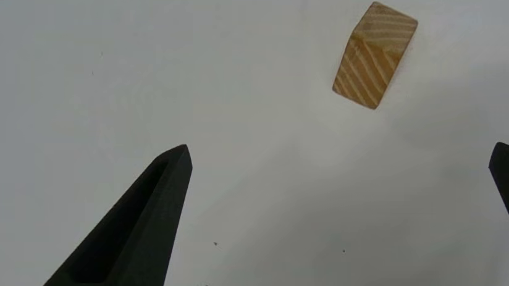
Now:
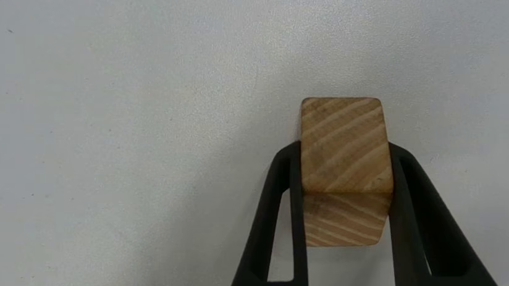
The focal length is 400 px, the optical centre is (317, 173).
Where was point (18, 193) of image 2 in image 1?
[159, 37]
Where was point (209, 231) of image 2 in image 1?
[265, 77]
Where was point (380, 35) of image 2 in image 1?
out of view
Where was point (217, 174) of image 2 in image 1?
[277, 40]
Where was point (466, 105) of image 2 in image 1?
[441, 15]
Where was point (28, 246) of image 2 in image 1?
[156, 71]
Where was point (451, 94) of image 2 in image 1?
[432, 7]
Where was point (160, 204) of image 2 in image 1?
[239, 55]
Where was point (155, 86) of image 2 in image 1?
out of view
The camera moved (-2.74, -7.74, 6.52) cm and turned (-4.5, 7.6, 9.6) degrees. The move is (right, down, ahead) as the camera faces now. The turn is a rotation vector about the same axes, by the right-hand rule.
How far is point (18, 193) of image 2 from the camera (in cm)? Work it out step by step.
In image 1: (159, 37)
Lens distortion: small
With the camera's turn undone = (159, 37) rotated by (4.5, -7.6, -9.6) degrees = (62, 26)
Parallax in y = 26 - 193 = -167 px
Pixels from centre = 26 - 173 = -147 px
Depth = (focal length * move down - pixels from centre * move ahead) / parallax = (400 * (-7.74) - (-147) * 6.52) / (-167) = (-3096 - (-958.44)) / (-167) = -2137.56 / (-167) = 12.8 cm
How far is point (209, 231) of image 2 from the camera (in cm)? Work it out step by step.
In image 1: (265, 77)
Lens distortion: small
With the camera's turn undone = (265, 77) rotated by (4.5, -7.6, -9.6) degrees = (189, 55)
Parallax in y = 55 - 231 = -176 px
Pixels from centre = 55 - 173 = -118 px
Depth = (focal length * move down - pixels from centre * move ahead) / parallax = (400 * (-7.74) - (-118) * 6.52) / (-176) = (-3096 - (-769.36)) / (-176) = -2326.64 / (-176) = 13.2 cm
